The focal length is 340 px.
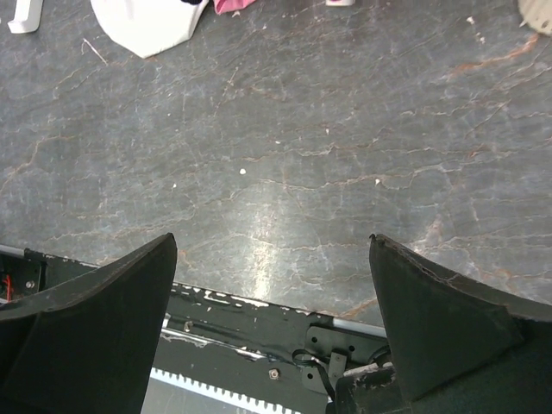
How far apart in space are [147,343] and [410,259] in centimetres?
9.5

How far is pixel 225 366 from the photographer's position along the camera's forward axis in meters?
0.402

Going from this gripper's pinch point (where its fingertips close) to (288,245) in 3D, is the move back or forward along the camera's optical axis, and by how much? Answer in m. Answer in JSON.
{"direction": "forward", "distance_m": 0.239}

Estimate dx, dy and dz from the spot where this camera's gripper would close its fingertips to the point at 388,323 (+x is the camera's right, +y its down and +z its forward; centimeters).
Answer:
(4.4, 2.6, -2.4)

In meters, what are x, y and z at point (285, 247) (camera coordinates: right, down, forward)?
(0.011, 0.046, 0.389)

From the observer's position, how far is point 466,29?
33.9 cm

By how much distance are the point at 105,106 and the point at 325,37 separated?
1.065ft

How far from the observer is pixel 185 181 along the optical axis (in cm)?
43.6

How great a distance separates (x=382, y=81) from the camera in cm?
36.3

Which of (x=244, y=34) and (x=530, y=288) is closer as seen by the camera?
(x=530, y=288)

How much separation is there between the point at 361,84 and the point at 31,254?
54.0 centimetres

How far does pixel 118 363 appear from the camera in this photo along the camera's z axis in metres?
0.095

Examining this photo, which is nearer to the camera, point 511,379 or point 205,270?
point 511,379

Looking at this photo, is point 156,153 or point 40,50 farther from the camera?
point 40,50

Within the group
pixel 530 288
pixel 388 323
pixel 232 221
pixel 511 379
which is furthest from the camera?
pixel 232 221

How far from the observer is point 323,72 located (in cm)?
38.5

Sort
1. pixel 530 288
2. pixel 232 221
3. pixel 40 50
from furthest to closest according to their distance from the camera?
pixel 40 50 → pixel 232 221 → pixel 530 288

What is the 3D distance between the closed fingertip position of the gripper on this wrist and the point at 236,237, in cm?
26.5

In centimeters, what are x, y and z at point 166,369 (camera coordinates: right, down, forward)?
(-14.1, 20.8, 42.9)

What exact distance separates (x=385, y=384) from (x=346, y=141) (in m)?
0.241

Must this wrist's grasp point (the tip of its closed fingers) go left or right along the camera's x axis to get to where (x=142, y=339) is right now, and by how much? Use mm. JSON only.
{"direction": "left", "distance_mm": 43}

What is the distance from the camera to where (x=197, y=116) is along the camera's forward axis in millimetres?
435

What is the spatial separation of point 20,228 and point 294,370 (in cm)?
47.9

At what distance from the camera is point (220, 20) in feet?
1.415

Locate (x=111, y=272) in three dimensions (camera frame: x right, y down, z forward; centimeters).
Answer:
(-4.9, 1.9, 10.0)

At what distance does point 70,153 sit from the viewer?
504mm

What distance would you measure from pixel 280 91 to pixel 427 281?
347 millimetres
